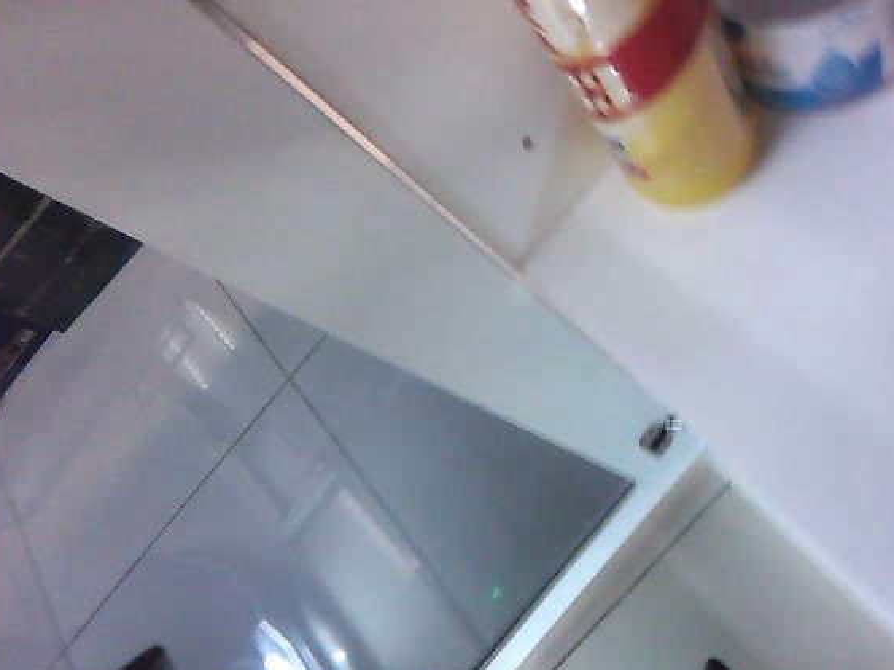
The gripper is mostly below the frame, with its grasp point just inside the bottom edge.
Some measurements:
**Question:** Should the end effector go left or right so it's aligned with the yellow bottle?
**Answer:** Right

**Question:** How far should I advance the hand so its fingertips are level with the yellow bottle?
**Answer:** 0.224 m

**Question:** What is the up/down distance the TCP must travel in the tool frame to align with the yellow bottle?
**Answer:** Up by 0.042 m

